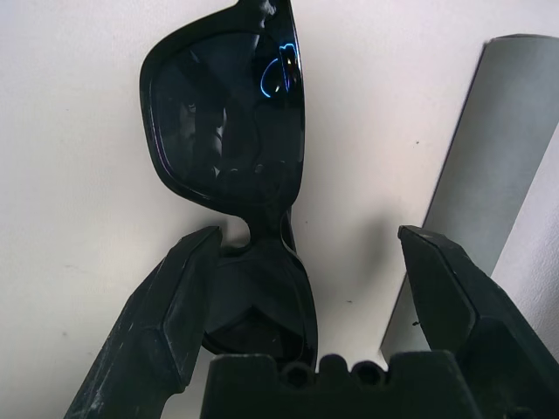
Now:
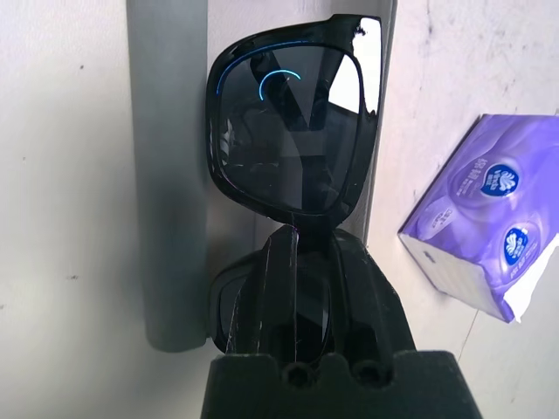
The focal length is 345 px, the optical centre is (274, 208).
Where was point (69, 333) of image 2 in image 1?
[329, 344]
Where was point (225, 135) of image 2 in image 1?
moved
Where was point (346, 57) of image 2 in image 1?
moved
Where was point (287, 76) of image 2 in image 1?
moved
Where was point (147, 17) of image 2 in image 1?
[502, 115]
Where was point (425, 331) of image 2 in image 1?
out of view
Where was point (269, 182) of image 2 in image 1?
moved
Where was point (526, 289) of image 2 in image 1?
out of view
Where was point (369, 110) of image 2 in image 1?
moved
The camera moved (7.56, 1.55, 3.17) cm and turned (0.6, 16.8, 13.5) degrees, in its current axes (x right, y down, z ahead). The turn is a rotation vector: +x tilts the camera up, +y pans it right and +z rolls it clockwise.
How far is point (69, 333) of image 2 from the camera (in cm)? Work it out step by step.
Match in image 1: (329, 344)
Lens distortion: small
Without the rotation = (329, 344) rotated by (-0.6, -16.8, -13.5) degrees = (258, 341)
Disparity in x = 258 − 69 = 189 px
Pixels from centre = 258 − 274 = -16 px
Depth = (focal length × move right − pixels from centre × move ahead) ÷ disparity = (345 × 7.56 − (-16) × 3.17) ÷ 189 = (2608.2 − (-50.72)) ÷ 189 = 2658.92 ÷ 189 = 14.1 cm
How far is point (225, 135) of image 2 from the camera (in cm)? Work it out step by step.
Match in image 1: it moved, so can't triangulate
Estimated depth ≈ 10.6 cm
